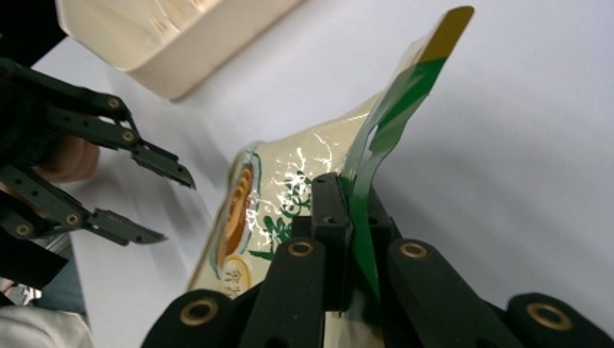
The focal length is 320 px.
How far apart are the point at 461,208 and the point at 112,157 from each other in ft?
0.98

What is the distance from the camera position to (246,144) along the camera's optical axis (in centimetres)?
23.6

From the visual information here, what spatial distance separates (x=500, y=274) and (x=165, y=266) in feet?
0.66

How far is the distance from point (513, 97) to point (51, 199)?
0.26 meters

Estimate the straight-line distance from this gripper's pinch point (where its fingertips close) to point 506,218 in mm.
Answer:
96

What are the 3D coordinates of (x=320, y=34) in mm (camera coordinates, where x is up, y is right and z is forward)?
(115, 12, 259)

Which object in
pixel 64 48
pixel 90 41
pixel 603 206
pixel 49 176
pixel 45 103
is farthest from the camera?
pixel 64 48

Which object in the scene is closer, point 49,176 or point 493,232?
point 493,232

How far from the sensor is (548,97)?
0.545 ft

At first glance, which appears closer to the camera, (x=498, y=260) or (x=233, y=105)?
(x=498, y=260)

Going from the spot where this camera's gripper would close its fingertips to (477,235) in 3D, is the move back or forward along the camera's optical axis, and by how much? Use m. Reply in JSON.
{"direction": "forward", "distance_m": 0.039}

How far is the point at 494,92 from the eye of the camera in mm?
179

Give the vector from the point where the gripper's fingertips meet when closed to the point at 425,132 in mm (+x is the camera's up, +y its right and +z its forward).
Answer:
(31, 61, 73)

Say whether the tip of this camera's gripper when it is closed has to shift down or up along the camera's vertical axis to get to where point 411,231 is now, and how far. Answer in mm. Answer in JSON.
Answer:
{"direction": "down", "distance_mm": 23}

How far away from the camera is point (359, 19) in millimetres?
249

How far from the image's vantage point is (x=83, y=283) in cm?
24.0

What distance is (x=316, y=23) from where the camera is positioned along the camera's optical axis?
267mm

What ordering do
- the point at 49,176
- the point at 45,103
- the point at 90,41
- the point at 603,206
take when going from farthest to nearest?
the point at 90,41, the point at 49,176, the point at 45,103, the point at 603,206

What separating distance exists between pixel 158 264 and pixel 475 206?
20.5 cm

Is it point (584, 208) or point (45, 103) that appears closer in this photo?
point (584, 208)

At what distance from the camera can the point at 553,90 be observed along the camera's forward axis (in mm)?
167

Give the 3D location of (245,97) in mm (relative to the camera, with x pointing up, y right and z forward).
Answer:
(63, -51, 261)

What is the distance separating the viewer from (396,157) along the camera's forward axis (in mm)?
185

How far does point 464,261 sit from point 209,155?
19.0 centimetres

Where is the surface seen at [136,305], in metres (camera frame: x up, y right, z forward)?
(-0.089, -0.115, 0.212)

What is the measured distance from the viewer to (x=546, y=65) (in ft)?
0.57

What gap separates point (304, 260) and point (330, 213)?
18mm
